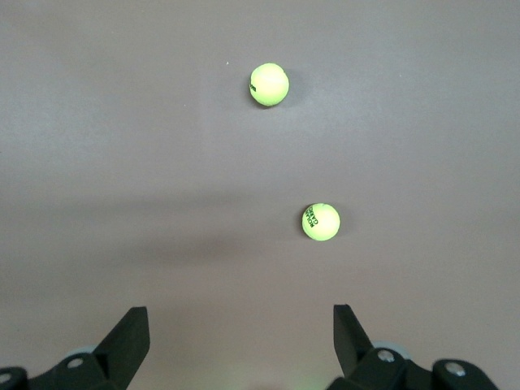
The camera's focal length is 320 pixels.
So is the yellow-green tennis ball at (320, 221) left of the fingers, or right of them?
Pretty sure it's right.
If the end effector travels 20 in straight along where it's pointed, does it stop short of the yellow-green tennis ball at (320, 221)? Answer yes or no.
no
